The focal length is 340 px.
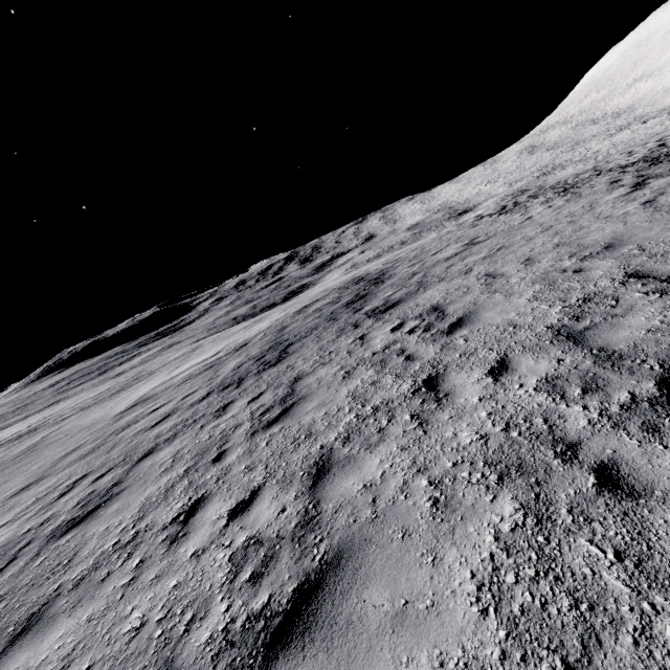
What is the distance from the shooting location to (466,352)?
5891 mm

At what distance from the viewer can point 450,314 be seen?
8.01 meters

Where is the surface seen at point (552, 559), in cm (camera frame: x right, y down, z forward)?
(156, 162, 241)

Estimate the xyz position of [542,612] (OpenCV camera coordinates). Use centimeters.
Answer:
(134, 179, 216)

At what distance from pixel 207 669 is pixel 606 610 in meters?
2.97

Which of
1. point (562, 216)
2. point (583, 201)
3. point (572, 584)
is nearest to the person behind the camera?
point (572, 584)

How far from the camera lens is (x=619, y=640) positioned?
1907 millimetres

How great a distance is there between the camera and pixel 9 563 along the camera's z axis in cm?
599

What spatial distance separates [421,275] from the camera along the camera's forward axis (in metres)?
14.0

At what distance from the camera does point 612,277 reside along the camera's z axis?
20.1ft

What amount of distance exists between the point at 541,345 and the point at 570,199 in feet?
50.2

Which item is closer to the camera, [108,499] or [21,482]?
[108,499]

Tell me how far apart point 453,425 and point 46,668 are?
5.08 meters

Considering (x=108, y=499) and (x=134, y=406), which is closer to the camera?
(x=108, y=499)

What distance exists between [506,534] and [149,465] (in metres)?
7.40

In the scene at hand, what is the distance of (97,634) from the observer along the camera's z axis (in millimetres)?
3566

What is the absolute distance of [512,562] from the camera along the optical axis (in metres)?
2.50

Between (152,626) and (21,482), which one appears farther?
(21,482)

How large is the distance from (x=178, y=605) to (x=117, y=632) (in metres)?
0.70

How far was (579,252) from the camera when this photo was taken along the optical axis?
8148 millimetres

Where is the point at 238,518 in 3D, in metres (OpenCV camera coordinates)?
(-1.26, 2.39, 4.35)

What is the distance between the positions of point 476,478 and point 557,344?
107 inches

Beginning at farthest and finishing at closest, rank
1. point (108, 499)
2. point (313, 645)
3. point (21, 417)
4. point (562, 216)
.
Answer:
point (21, 417), point (562, 216), point (108, 499), point (313, 645)
